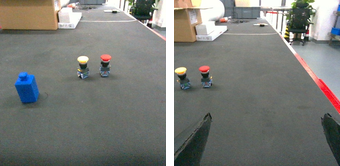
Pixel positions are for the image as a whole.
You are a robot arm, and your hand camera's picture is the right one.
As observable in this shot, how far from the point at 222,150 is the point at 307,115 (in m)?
0.259

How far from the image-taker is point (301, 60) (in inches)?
32.26

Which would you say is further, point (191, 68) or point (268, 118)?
point (191, 68)

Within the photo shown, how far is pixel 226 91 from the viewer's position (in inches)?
20.23

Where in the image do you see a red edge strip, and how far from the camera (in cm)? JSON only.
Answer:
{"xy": [328, 95], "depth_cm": 51.4}

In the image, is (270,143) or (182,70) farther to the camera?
(182,70)

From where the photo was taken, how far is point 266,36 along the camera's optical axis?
135.9 cm

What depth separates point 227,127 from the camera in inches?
14.41

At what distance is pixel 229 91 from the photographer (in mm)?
517

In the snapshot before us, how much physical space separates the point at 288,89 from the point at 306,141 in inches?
9.34

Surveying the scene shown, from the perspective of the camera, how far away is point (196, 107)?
0.430 metres

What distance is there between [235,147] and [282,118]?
15.4 centimetres

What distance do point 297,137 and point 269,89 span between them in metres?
0.228

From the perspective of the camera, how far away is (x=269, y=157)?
0.300 meters

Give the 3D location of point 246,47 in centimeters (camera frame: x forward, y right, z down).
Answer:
(102.1, -7.5, -25.6)

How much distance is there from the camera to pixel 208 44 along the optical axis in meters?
1.086

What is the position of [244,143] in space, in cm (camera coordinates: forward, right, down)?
(32.7, -2.9, 14.5)

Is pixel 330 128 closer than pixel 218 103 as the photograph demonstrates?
Yes
